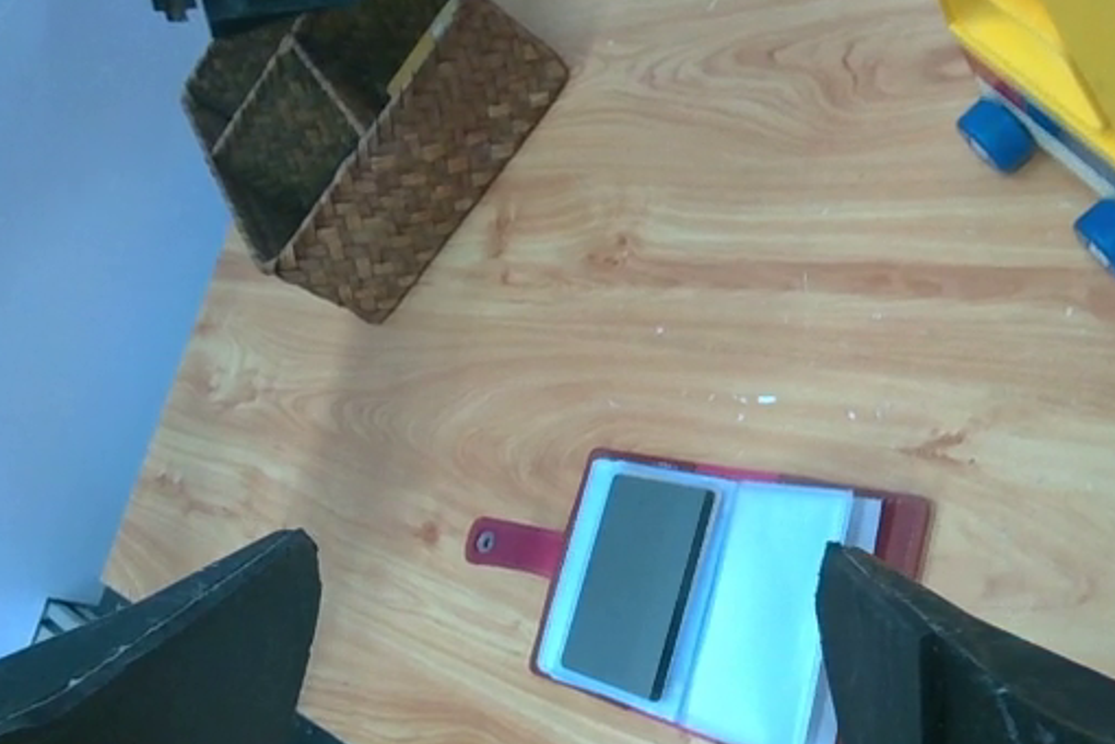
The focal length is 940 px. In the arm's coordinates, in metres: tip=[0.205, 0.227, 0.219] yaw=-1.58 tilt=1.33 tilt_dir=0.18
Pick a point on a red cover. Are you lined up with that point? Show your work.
Red cover: pixel (510, 545)
Where the gripper would land if it went straight down: (975, 690)
Error right in the image ≈ -0.199 m
Error up in the image ≈ 0.082 m
Image right, in the arm's axes = (cos(yaw), sin(yaw)) = (cos(-1.58), sin(-1.58)) = (-0.009, -1.000)
Image up, in the arm's axes = (-sin(yaw), cos(yaw)) = (1.000, -0.009)
Move = error right · image right + error up · image up = -0.199 · (-0.009, -1.000) + 0.082 · (1.000, -0.009) = (0.084, 0.198) m
New position = tip + move = (0.205, 0.227) + (0.084, 0.198) = (0.289, 0.425) m
Length of the move = √(0.084² + 0.198²) = 0.215 m
Lined up (within 0.02 m)? 0.215 ≥ 0.02, so no
